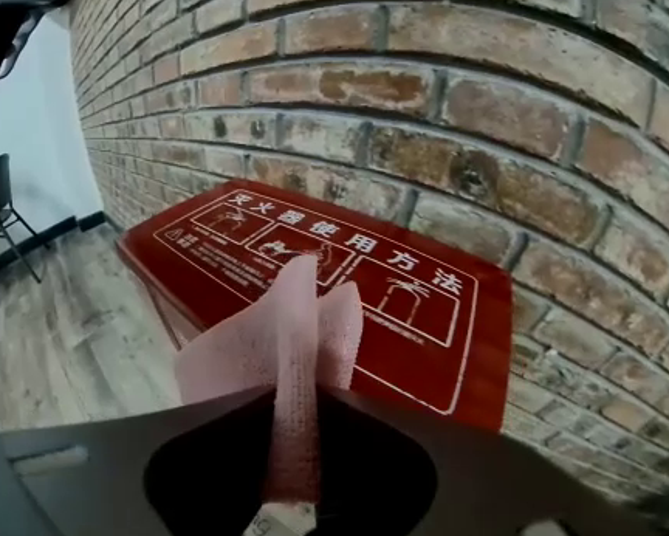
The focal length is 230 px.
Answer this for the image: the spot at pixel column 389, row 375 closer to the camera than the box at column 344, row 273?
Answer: yes
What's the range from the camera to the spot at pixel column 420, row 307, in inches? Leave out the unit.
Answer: 6.0
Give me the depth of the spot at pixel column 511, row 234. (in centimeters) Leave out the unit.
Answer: 19.7
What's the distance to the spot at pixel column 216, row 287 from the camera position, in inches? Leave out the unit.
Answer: 6.0
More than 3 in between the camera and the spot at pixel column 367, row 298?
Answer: yes
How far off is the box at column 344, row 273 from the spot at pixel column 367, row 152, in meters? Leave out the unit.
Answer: 0.142
